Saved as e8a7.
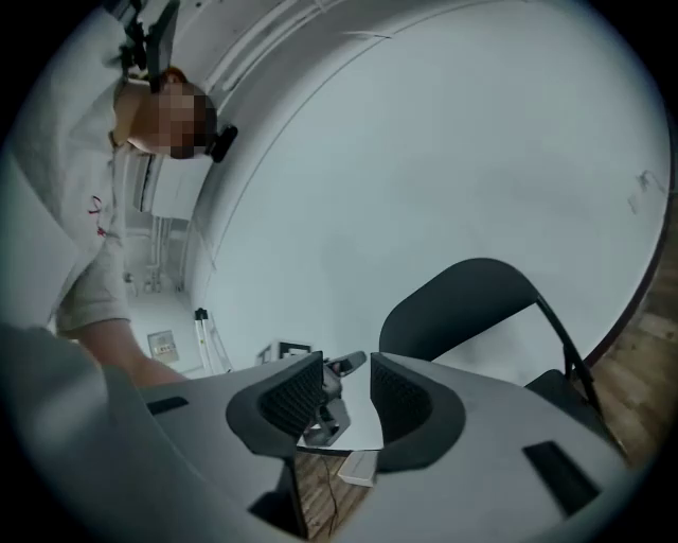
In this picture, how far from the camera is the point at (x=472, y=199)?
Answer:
0.425 meters
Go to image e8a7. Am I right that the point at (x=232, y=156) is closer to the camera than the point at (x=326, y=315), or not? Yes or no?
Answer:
no
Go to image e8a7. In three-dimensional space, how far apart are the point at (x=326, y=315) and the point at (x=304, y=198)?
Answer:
0.584 meters
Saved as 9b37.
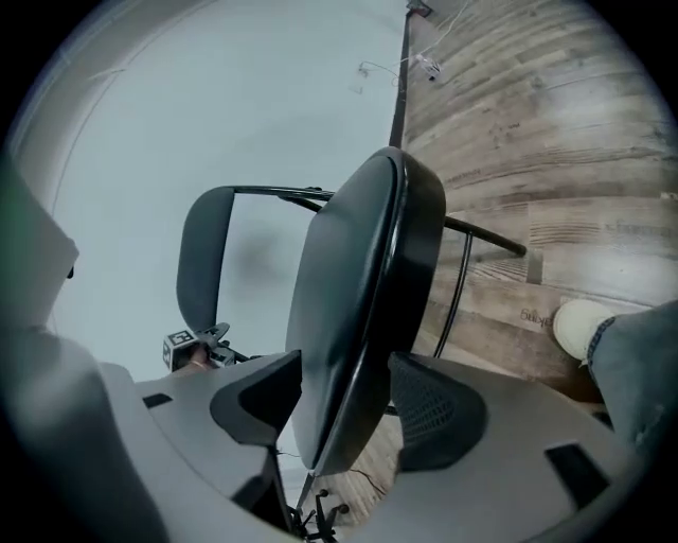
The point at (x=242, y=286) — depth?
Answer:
0.620 meters
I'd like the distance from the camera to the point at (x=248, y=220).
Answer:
0.595 meters
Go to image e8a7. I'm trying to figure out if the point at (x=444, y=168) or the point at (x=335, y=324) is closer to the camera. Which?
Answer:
the point at (x=444, y=168)
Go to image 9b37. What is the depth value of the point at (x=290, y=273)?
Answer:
0.659 meters
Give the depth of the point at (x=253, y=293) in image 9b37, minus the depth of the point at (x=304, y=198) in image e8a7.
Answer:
-0.127 meters
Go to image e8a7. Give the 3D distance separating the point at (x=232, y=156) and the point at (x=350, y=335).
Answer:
1.847 meters
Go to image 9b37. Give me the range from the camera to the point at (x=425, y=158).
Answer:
0.592 meters
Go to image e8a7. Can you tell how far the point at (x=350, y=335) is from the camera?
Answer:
0.667 meters
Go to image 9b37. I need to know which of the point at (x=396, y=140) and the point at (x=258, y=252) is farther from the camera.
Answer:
the point at (x=396, y=140)
